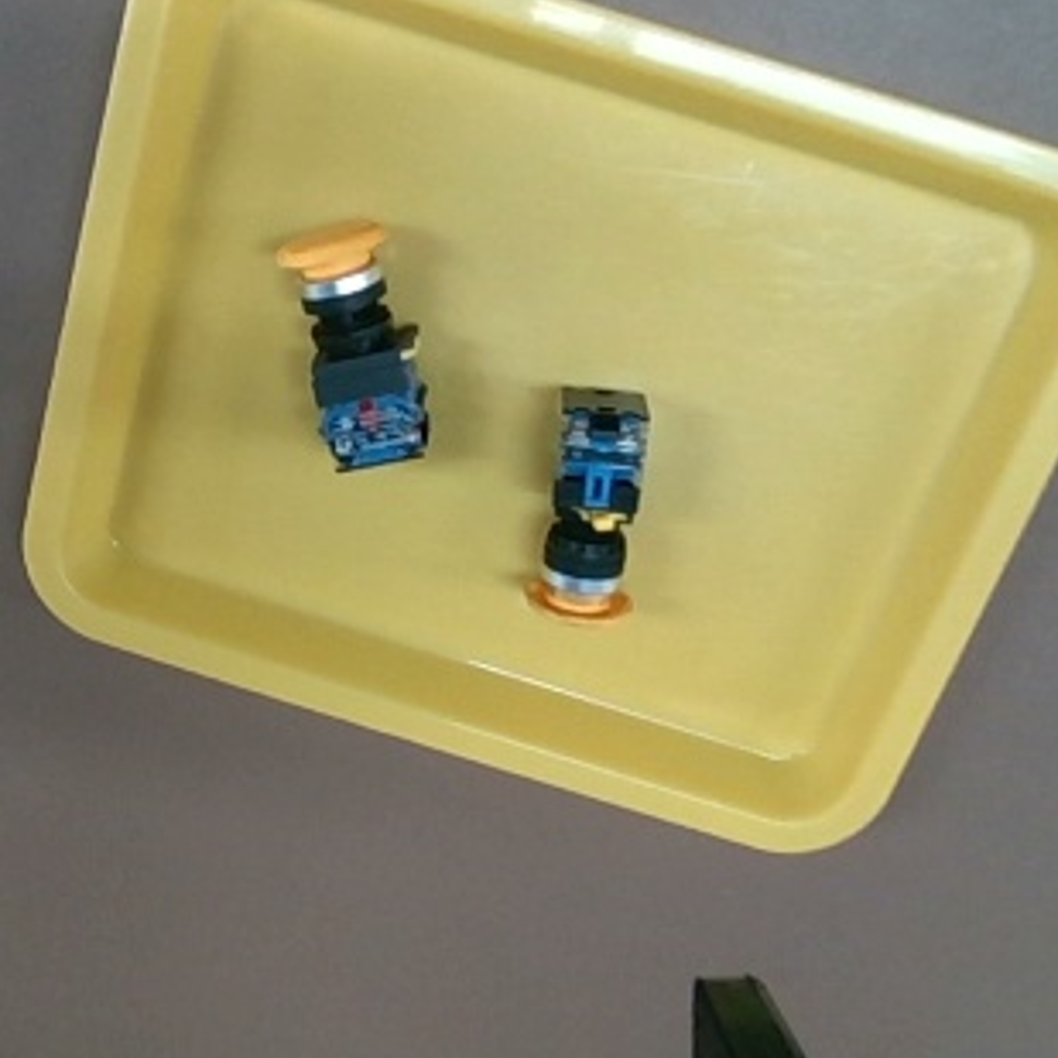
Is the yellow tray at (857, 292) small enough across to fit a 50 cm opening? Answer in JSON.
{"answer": true}
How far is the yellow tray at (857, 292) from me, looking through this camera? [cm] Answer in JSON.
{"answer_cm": 44.9}
